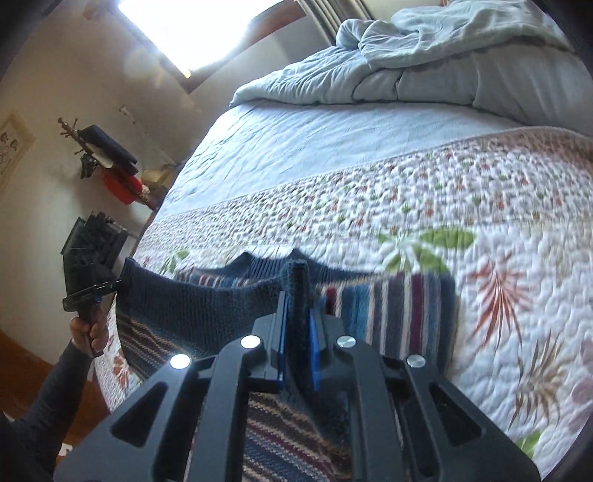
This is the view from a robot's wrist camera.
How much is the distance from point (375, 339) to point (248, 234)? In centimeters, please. Approx. 33.2 cm.
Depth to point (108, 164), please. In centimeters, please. Approx. 148.3 cm.
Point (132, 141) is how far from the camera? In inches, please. Approx. 75.8 in.
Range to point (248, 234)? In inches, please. Approx. 18.0 in.
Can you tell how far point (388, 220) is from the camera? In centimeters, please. Approx. 28.1 cm.
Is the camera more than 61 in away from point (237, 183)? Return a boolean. False
